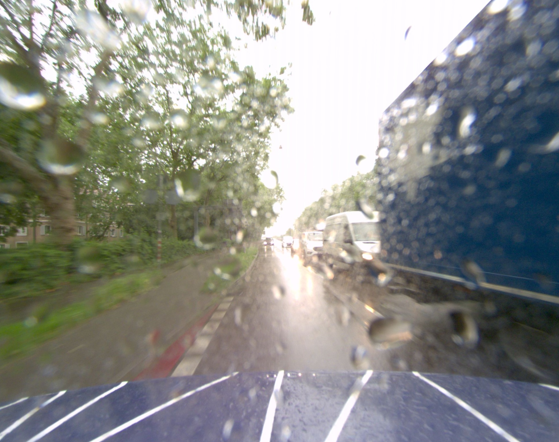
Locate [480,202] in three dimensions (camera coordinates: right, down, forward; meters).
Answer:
(2.13, -0.19, 2.77)

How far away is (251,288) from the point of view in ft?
28.3

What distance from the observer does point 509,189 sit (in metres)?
2.43

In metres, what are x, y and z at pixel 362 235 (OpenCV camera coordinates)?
(3.24, 0.59, 10.19)

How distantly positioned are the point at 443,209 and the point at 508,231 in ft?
2.98

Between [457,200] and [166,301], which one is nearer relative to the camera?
[457,200]

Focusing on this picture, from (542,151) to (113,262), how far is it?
12171 millimetres

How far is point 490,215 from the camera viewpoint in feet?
8.66

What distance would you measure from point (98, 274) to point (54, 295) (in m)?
2.41

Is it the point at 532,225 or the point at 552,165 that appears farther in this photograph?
the point at 532,225

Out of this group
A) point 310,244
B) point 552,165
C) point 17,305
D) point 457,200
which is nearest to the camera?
point 552,165

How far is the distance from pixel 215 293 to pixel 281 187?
147 feet

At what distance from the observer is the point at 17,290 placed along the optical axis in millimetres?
6838

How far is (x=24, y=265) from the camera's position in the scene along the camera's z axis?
6817 mm

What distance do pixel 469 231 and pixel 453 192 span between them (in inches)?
20.1

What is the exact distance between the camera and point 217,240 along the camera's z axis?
34273mm

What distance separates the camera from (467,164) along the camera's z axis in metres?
2.96

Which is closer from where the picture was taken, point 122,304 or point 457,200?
point 457,200

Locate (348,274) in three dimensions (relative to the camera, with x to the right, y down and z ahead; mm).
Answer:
(2562, 1999, 9611)

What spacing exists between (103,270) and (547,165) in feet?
40.1

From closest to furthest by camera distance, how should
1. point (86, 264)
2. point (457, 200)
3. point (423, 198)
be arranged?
point (457, 200) → point (423, 198) → point (86, 264)

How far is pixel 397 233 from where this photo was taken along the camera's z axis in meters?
4.44

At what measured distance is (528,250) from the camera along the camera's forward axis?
225 cm
